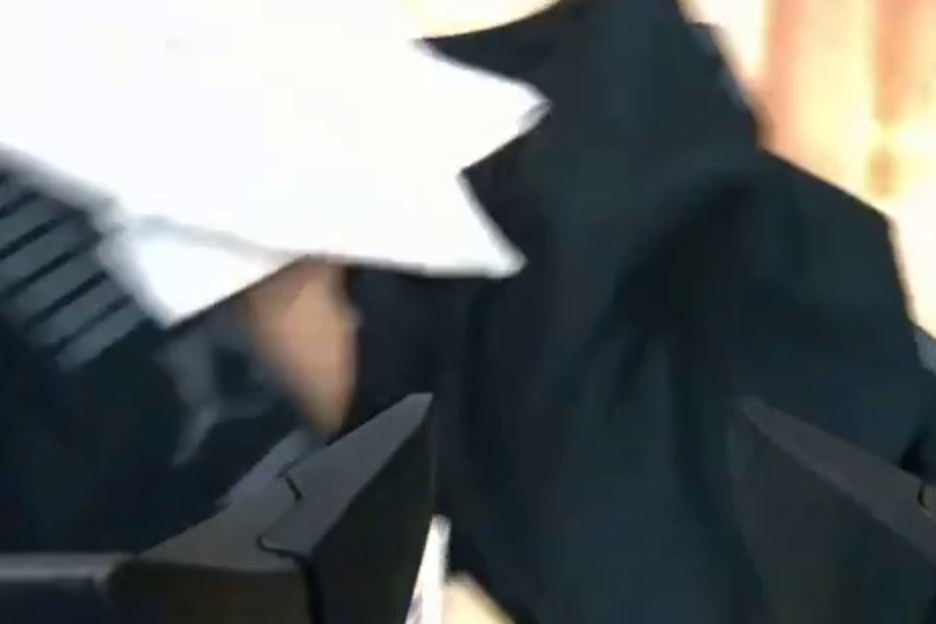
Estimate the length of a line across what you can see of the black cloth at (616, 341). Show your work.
Physical size: about 17.4 cm
Endpoints: (442, 501), (803, 170)
Apparent size = sqrt((803 - 442)^2 + (501 - 170)^2) = 490 px
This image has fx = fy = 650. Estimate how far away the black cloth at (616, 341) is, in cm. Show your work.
Distance = focal length * physical size / apparent size = 650 * 17.4 / 490 = 23.1 cm
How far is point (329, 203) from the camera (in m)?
0.205
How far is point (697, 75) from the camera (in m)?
0.228
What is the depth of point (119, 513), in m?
0.171
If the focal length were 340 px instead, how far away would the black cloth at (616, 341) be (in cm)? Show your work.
Distance = focal length * physical size / apparent size = 340 * 17.4 / 490 = 12.1 cm
